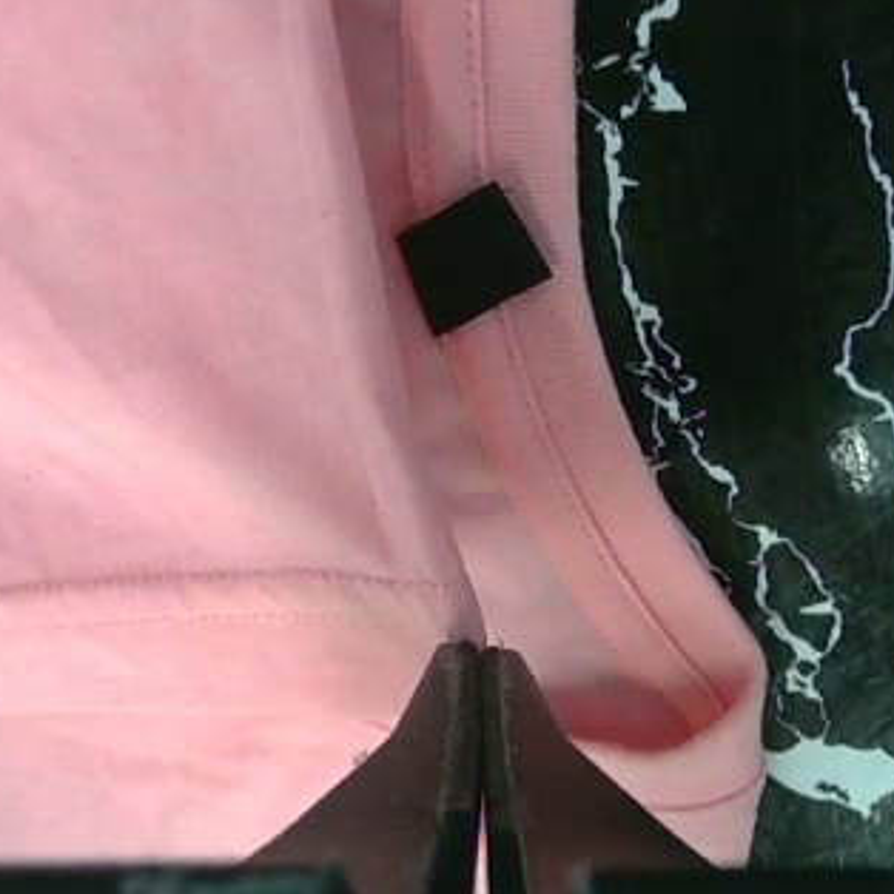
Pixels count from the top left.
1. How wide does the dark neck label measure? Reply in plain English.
1.9 centimeters
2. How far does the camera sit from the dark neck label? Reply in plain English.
Roughly 16.0 centimeters.
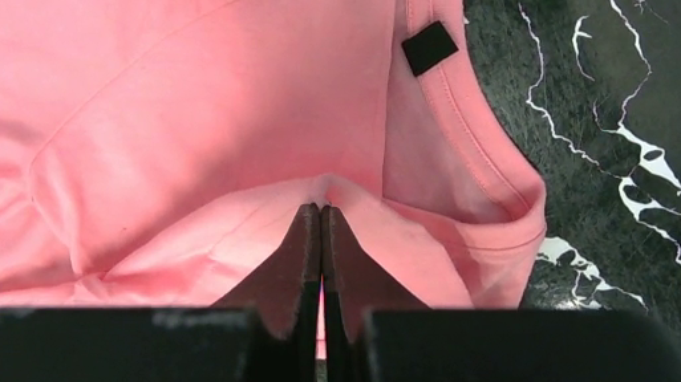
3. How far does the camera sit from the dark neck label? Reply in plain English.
Roughly 21.4 centimeters.
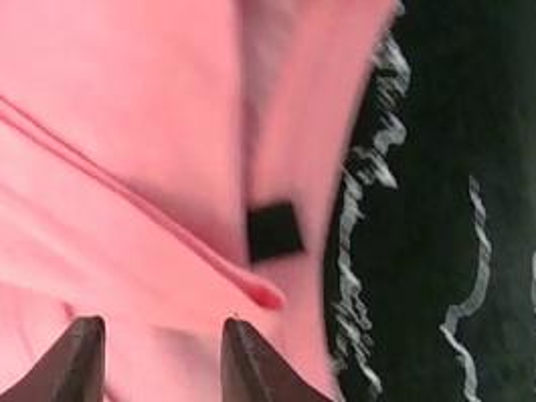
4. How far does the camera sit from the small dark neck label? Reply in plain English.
Roughly 21.5 centimeters.
